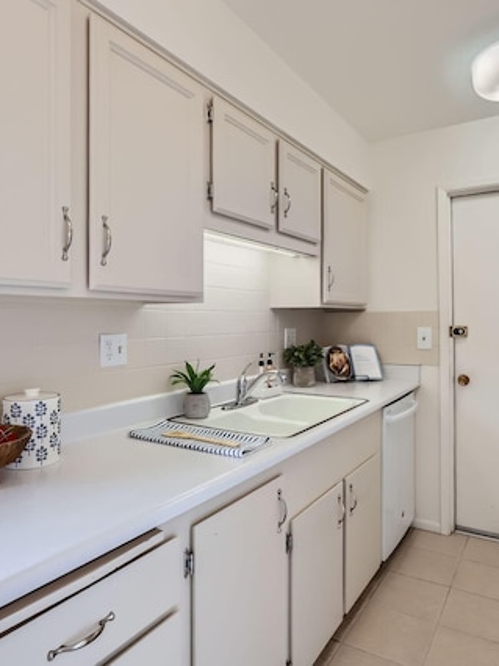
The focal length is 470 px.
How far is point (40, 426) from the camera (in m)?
1.187
